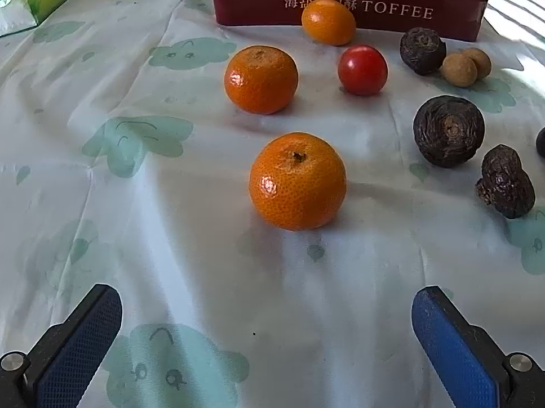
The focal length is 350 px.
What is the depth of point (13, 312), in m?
0.128
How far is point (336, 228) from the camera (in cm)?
14.9
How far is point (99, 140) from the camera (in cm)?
18.9
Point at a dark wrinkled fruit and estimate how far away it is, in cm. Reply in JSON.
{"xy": [447, 124], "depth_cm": 15.8}
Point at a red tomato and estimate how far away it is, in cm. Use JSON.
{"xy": [363, 70], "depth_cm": 18.6}
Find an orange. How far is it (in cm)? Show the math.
Pixel: (297, 177)
Opposite edges: (276, 226), (319, 138)
Apparent size = √((319 − 276)² + (226 − 138)²) = 98 px
Real size ≈ 4.0 cm
Distance = focal length × real size / apparent size = 350 × 4.0 / 98 = 14.3 cm
